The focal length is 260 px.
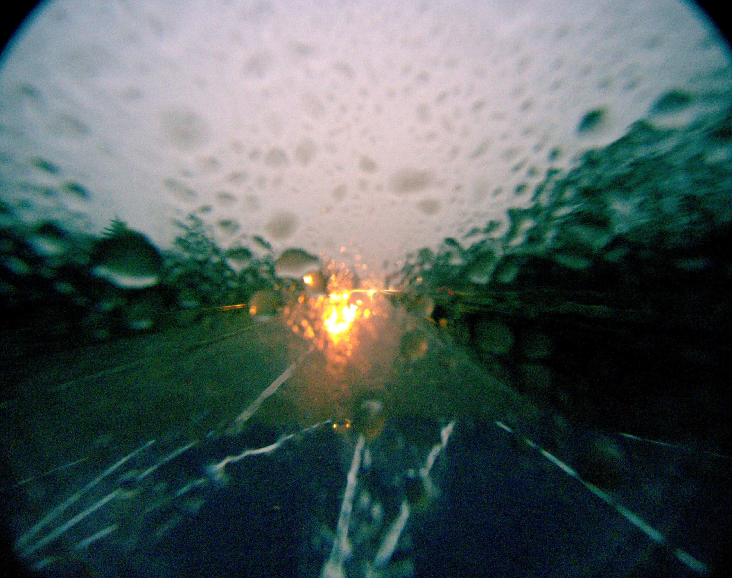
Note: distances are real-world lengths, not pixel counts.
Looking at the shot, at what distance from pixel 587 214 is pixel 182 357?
45.6 meters

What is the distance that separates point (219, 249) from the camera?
1691 inches

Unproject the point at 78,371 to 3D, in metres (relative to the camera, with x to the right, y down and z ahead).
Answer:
(-6.58, 1.82, 5.85)

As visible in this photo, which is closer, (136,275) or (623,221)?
(623,221)

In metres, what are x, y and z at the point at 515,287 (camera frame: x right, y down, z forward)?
(30.39, -0.96, 52.71)

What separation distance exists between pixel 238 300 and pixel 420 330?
24814 mm

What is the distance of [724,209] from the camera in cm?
2251

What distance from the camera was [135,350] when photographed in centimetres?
815

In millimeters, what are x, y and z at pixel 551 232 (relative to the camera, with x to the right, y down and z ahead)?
(28872, -9360, 40372)

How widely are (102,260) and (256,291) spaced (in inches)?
837

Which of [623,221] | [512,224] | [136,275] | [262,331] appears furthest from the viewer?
[512,224]

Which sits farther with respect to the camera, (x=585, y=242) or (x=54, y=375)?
(x=585, y=242)

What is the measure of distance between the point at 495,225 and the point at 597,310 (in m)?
76.8

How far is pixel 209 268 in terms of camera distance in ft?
123

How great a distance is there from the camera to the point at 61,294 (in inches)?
874

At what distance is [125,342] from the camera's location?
9494 millimetres

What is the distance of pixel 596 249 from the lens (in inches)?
1450

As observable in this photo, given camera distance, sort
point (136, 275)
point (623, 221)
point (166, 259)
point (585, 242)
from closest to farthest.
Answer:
point (585, 242)
point (623, 221)
point (136, 275)
point (166, 259)

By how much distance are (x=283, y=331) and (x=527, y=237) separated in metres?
55.3

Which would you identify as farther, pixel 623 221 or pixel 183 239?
pixel 183 239

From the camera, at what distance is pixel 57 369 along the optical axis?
627 centimetres

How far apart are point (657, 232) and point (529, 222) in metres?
23.6

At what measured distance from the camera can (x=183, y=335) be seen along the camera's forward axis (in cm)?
1068
